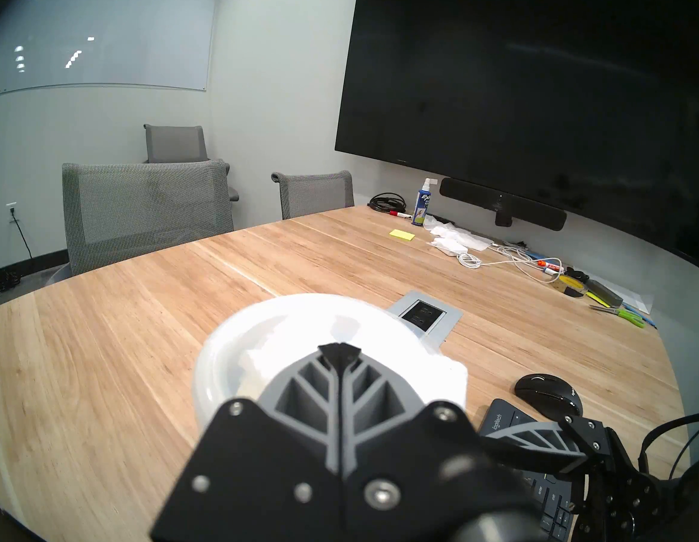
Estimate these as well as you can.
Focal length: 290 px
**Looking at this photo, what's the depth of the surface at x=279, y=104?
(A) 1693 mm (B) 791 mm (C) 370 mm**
(A) 1693 mm

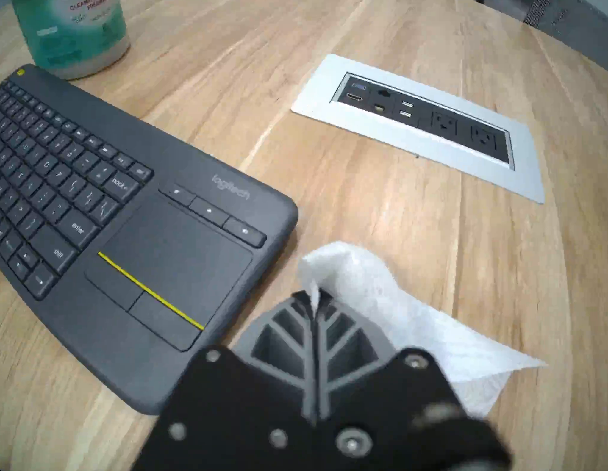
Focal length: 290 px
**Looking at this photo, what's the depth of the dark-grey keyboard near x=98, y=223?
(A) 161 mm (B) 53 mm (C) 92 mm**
(A) 161 mm

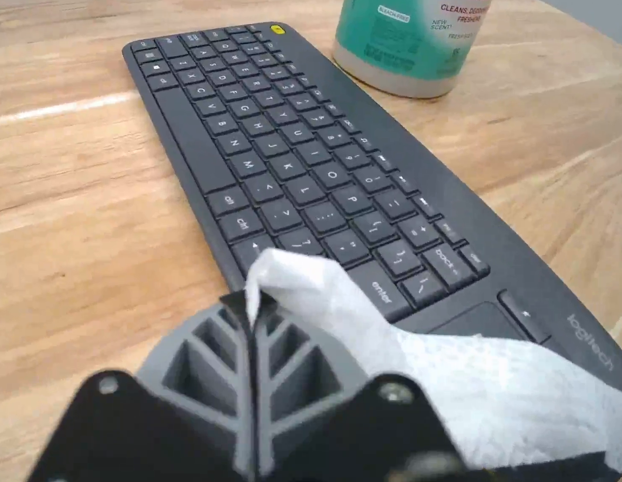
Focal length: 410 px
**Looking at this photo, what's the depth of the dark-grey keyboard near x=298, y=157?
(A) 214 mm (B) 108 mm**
(A) 214 mm

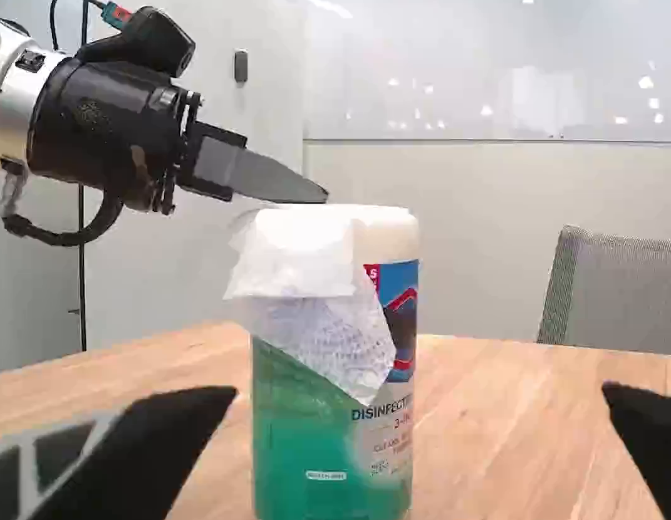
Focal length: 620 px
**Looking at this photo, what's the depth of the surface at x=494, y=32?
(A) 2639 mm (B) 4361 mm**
(A) 2639 mm

